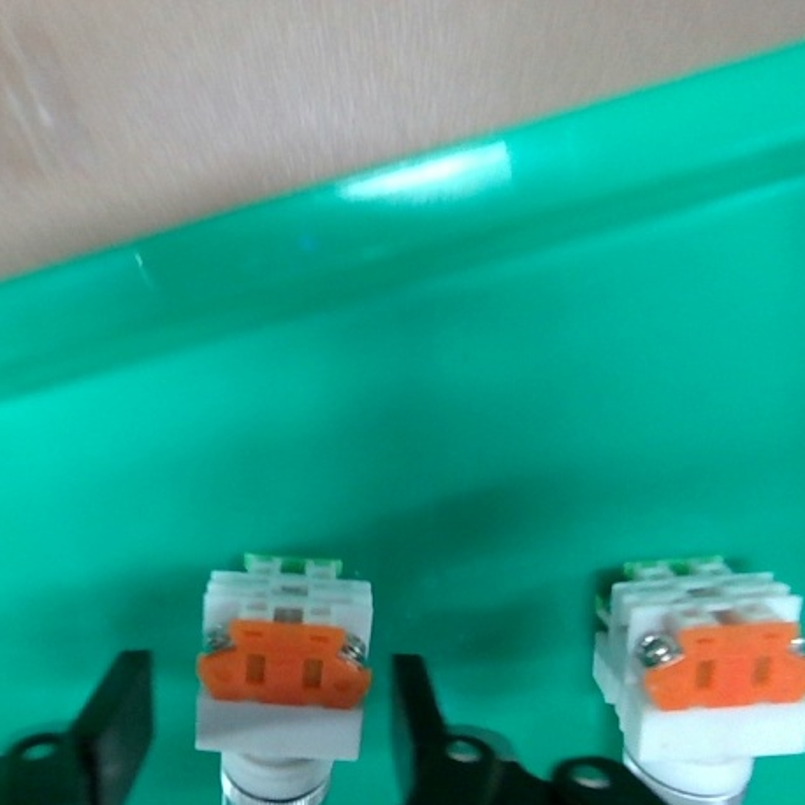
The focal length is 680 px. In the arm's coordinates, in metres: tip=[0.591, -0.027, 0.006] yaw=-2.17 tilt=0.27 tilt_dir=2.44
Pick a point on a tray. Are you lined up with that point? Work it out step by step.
Tray: at (449, 350)
Where the gripper would land: (270, 686)
Gap right in the image ≈ 0.042 m
Gap up in the image ≈ 0.079 m
Image right, in the arm's axes = (cos(yaw), sin(yaw)) = (cos(-2.17), sin(-2.17)) = (-0.564, -0.826)
Image up, in the arm's axes = (-sin(yaw), cos(yaw)) = (0.826, -0.564)
Move = gap right × image right + gap up × image up = 0.042 × (-0.564, -0.826) + 0.079 × (0.826, -0.564) = (0.042, -0.079) m
Target = tip + move = (0.591, -0.027) + (0.042, -0.079) = (0.633, -0.106) m
Distance to move = √(0.042² + (-0.079)²) = 0.089 m
Lined up (within 0.02 m)? 0.089 ≥ 0.02, so no
